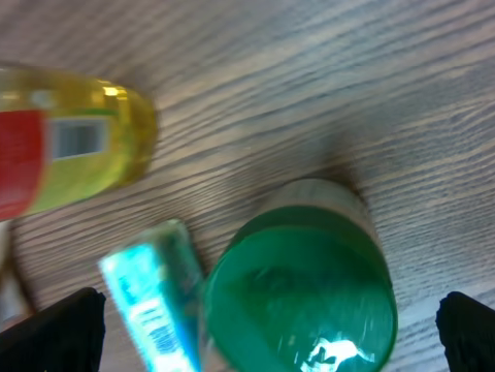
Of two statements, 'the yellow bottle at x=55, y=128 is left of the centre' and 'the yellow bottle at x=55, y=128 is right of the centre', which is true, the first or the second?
the first
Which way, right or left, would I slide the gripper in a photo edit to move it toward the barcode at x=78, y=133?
left
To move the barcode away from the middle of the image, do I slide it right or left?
left
